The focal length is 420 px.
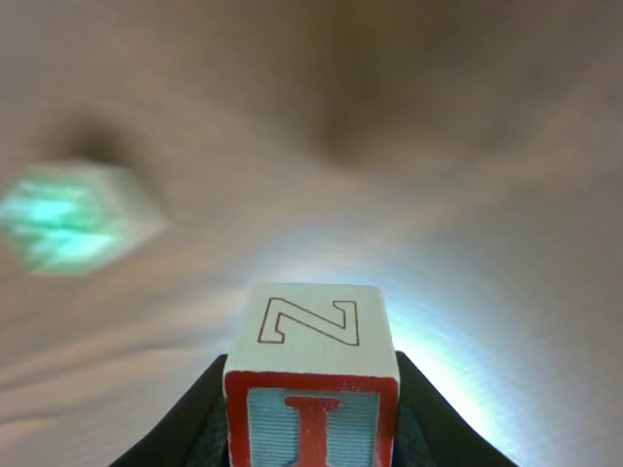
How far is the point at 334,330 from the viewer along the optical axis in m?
0.085

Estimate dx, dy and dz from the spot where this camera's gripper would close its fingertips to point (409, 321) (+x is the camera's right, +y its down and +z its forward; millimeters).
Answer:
(41, 0, 74)

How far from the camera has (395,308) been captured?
168 mm

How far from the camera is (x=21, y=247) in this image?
18.7 centimetres

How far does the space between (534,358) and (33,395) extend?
23.3 cm

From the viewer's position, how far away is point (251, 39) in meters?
0.151

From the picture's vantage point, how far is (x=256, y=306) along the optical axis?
93 mm

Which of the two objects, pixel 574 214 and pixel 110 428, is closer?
pixel 574 214

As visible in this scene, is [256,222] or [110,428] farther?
[110,428]

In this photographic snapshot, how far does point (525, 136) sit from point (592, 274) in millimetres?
57

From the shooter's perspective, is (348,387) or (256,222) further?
(256,222)

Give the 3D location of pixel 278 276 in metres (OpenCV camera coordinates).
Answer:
(-0.014, 0.018, 0.172)

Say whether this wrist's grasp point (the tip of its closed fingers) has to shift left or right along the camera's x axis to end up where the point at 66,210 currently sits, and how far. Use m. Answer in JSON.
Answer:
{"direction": "left", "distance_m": 0.083}

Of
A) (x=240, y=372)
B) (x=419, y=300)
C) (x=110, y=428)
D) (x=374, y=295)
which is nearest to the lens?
(x=240, y=372)

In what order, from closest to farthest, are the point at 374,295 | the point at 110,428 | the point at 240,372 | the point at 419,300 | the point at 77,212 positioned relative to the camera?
1. the point at 240,372
2. the point at 374,295
3. the point at 77,212
4. the point at 419,300
5. the point at 110,428

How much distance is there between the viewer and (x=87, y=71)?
0.162m

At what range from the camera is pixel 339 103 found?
15.2cm

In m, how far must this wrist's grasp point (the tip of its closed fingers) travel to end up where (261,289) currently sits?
0.024

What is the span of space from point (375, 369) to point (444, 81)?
4.29 inches

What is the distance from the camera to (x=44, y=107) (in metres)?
0.169

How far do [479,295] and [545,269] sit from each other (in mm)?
25

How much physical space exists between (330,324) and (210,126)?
10.4cm

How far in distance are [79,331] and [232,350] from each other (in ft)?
0.489

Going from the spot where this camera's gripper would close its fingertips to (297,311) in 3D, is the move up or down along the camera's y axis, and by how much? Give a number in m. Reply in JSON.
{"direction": "up", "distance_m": 0.018}

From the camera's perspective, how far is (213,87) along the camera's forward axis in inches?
6.18

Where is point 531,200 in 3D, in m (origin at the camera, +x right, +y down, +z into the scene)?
(0.078, -0.012, 0.151)

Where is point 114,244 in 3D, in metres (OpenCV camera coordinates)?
(-0.082, 0.005, 0.173)
